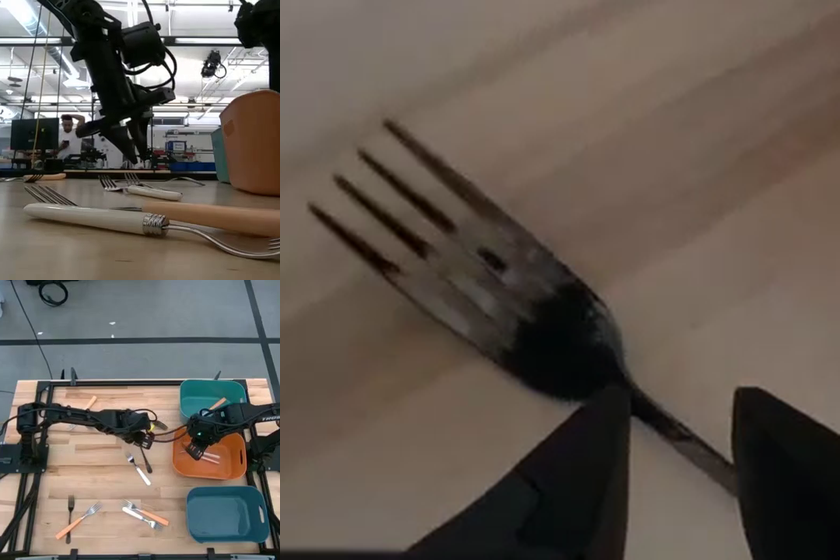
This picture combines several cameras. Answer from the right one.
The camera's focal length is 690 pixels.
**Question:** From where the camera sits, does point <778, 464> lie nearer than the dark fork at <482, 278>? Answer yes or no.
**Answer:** yes

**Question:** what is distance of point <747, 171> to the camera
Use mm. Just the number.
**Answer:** 153

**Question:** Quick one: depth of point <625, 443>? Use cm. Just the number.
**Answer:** 9.0

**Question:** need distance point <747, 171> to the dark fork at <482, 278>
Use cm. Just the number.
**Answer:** 6.3

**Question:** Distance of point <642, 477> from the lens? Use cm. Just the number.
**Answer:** 15.1

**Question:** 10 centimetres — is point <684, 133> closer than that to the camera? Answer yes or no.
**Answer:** no

